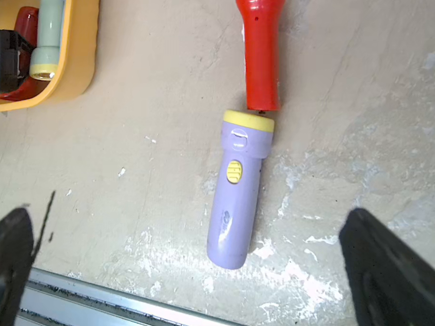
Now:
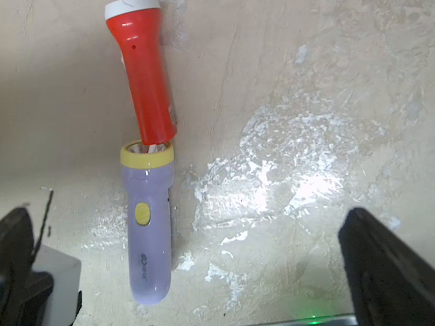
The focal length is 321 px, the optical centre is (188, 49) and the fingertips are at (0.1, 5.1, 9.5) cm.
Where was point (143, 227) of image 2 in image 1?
[232, 186]
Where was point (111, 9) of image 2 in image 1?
out of view
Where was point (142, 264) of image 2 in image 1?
[224, 221]
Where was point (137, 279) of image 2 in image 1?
[216, 236]
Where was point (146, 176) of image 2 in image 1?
[245, 135]
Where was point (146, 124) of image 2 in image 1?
[254, 89]
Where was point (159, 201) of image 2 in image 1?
[251, 166]
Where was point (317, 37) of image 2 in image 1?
out of view
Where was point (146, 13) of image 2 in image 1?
out of view
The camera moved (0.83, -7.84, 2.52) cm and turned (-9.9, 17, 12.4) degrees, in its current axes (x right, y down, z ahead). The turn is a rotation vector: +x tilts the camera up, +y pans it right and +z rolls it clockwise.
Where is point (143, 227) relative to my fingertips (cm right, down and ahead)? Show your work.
Match in image 1: (232, 186)
Lens distortion: small
Without the rotation = (232, 186) rotated by (9.9, -17, -12.4) degrees = (158, 122)
Shift in y = 122 - 227 = -105 px
Pixels from centre = 122 - 49 = 73 px
Depth = (focal length * move down - pixels from centre * move ahead) / shift = (321 * (-7.84) - 73 * 2.52) / (-105) = (-2516.64 - 183.96) / (-105) = -2700.6 / (-105) = 25.7 cm
Right of the camera: about -3.6 cm
Down from the camera: about 13.4 cm
From the fingertips = (right, down, depth) - fingertips = (-3.6, 13.4, 25.7) - (0.1, 5.1, 9.5) = (-3.7, 8.3, 16.2) cm
If I closed now, would that point be between the fingertips? no
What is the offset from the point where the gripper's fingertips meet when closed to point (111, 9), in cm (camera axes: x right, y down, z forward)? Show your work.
Match in image 1: out of view, so can't triangulate
Depth by eye: about 26.1 cm
Right of the camera: about -6.3 cm
Down from the camera: about -3.1 cm
From the fingertips = (right, down, depth) - fingertips = (-6.3, -3.1, 26.1) - (0.1, 5.1, 9.5) = (-6.4, -8.2, 16.6) cm
If I closed now, would that point be between the fingertips? no
